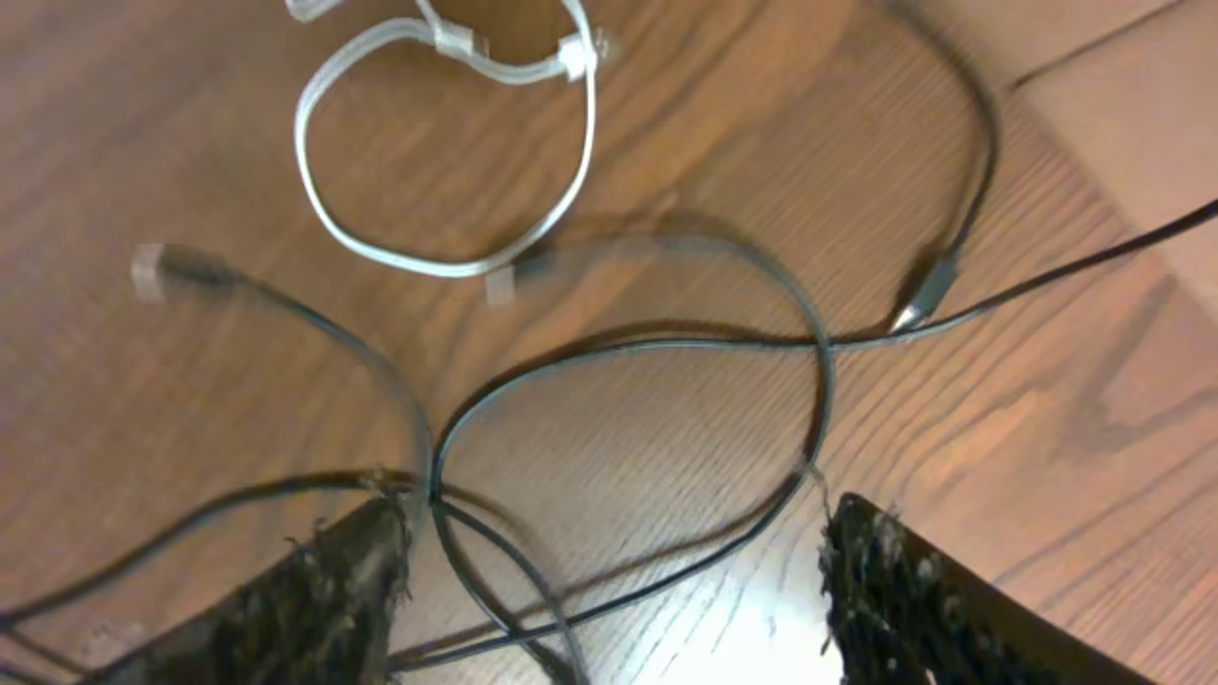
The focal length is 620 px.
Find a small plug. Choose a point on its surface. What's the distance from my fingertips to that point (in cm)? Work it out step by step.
Where the fingertips would meet: pixel (602, 566), depth: about 9.5 cm
Small plug: pixel (937, 282), depth: about 28.7 cm
Ahead = object depth - fingertip depth = 28.7 - 9.5 = 19.2 cm
Right of the fingertips: about 15.6 cm
Down from the fingertips: about -6.1 cm
Straight-line distance = sqrt(ahead^2 + right^2 + down^2) = sqrt(19.2^2 + 15.6^2 + (-6.1)^2) = 25.5 cm
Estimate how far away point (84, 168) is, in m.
0.262
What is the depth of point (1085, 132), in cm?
29.3
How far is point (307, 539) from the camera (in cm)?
27.4
